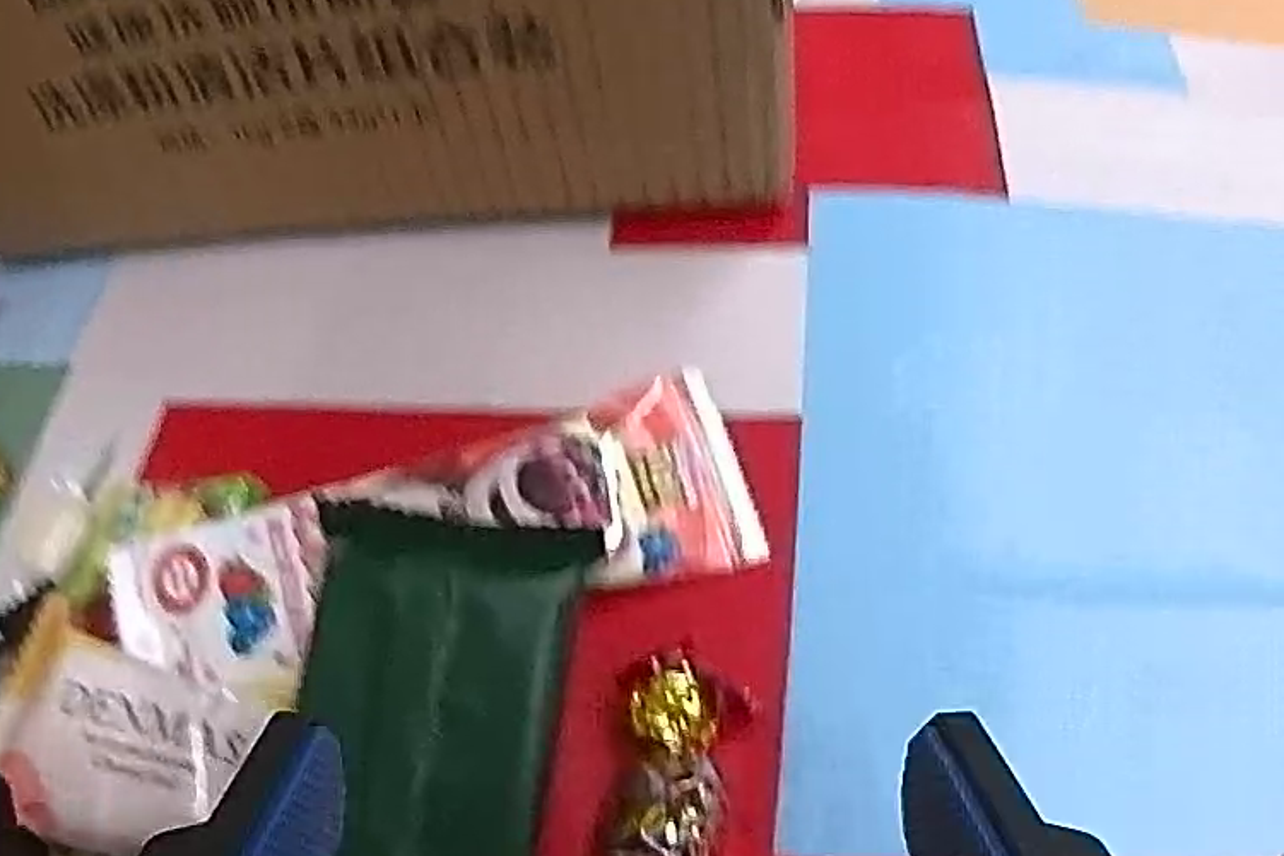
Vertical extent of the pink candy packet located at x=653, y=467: 0.017 meters
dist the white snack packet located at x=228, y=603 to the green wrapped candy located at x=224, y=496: 0.028 meters
